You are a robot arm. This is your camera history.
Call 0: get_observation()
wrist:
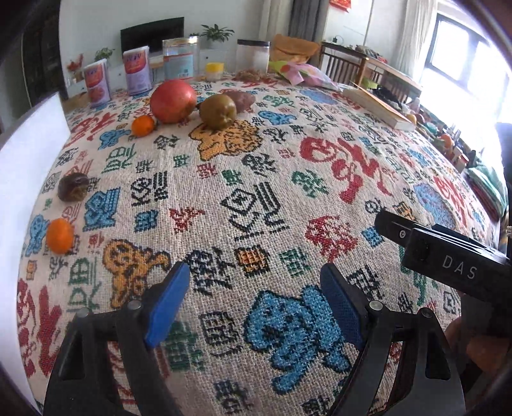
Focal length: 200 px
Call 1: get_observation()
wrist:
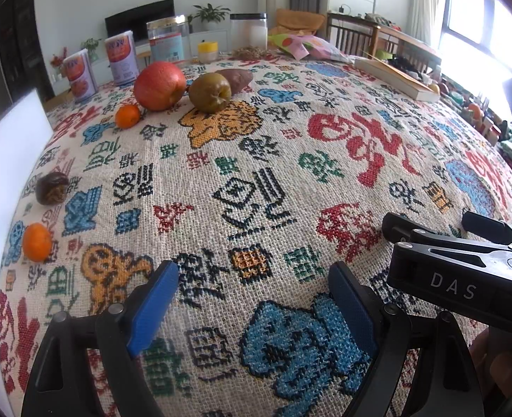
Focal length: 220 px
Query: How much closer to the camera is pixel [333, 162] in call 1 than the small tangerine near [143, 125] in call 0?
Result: 4 cm
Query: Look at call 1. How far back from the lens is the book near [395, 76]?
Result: 34 cm
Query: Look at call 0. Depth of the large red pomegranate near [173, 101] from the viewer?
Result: 22 cm
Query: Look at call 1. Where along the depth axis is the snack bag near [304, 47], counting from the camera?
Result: 39 cm
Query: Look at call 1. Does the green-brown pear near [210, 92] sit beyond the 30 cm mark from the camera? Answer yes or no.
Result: No
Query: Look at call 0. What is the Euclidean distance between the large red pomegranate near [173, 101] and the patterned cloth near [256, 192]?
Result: 17 cm
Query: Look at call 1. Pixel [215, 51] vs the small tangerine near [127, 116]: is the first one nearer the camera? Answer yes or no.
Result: No
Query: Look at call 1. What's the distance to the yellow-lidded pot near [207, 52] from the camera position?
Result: 38 cm
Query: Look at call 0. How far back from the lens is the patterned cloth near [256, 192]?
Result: 18 cm
